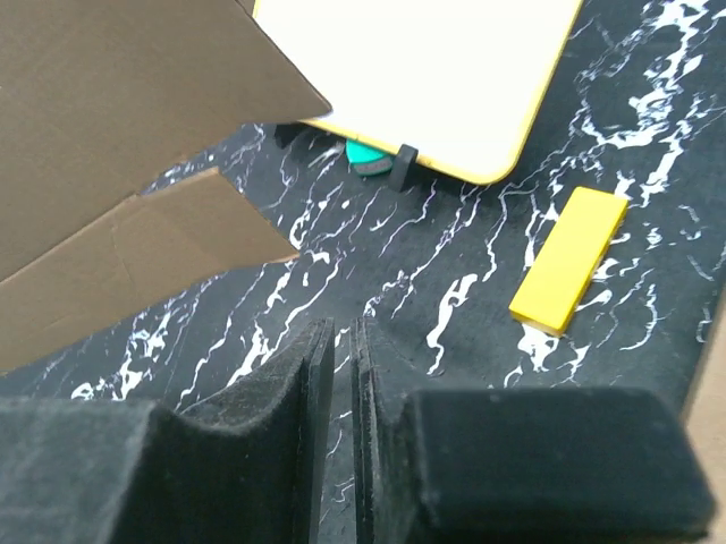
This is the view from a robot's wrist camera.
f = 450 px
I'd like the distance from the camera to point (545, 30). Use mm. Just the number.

247

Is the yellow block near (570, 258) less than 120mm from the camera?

No

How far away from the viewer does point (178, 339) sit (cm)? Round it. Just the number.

35

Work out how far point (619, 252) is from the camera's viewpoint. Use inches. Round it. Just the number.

10

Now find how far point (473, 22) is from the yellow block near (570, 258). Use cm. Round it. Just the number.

16

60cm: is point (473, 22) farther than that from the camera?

No

